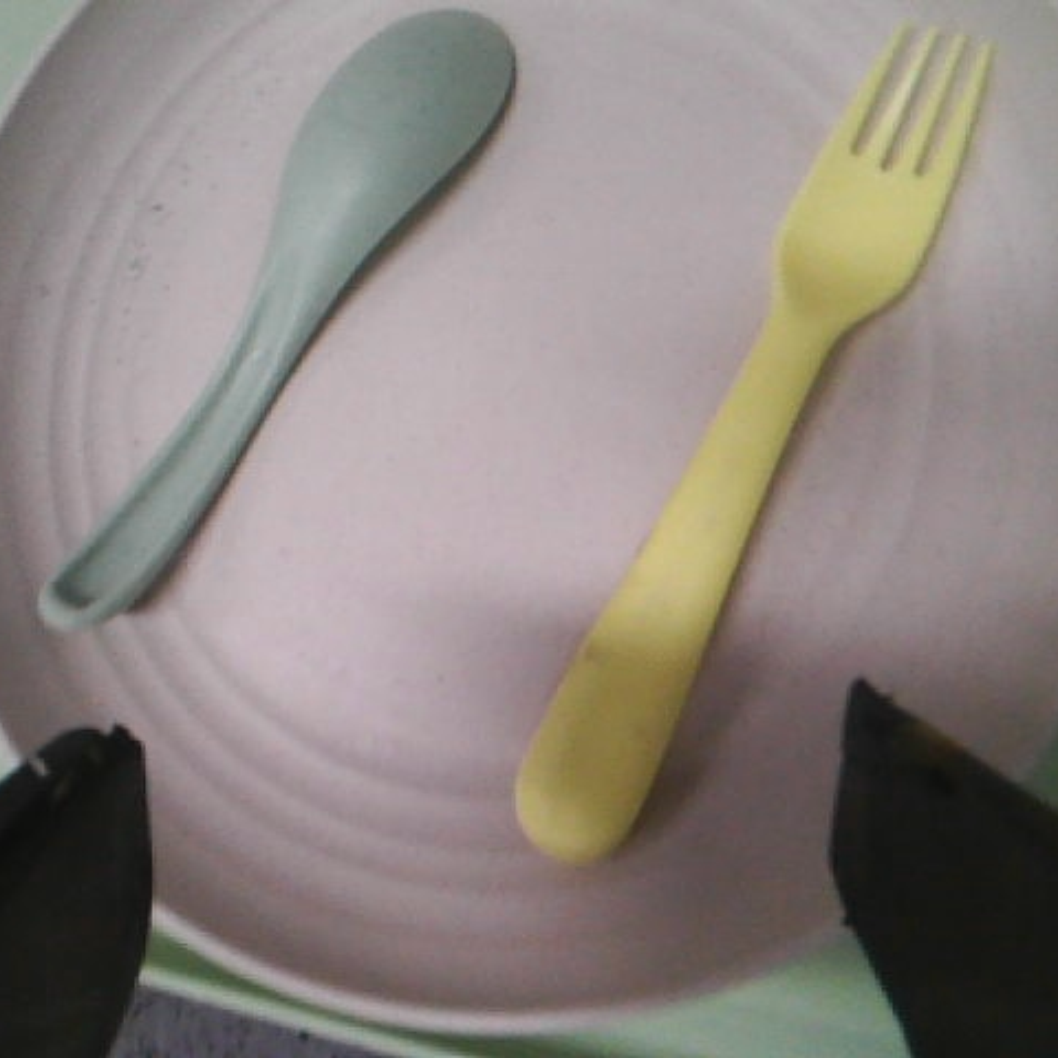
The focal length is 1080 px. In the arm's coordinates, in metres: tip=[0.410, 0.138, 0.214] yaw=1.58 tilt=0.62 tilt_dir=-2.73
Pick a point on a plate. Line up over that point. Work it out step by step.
Plate: pixel (333, 682)
Spot straight below the gripper: (609, 770)
Offset right in the picture: about -0.056 m
Offset up in the picture: about 0.018 m
Picture right, in the arm's axes = (cos(yaw), sin(yaw)) = (cos(1.58), sin(1.58)) = (-0.009, 1.000)
Picture up, in the arm's axes = (-sin(yaw), cos(yaw)) = (-1.000, -0.009)
Move = offset right * picture right + offset up * picture up = -0.056 * (-0.009, 1.000) + 0.018 * (-1.000, -0.009) = (-0.017, -0.056) m
Goal = tip + move = (0.410, 0.138) + (-0.017, -0.056) = (0.393, 0.082) m
Distance to move = sqrt((-0.017)^2 + (-0.056)^2) = 0.059 m
Already lined up (within 0.02 m)? 0.059 >= 0.02, so no
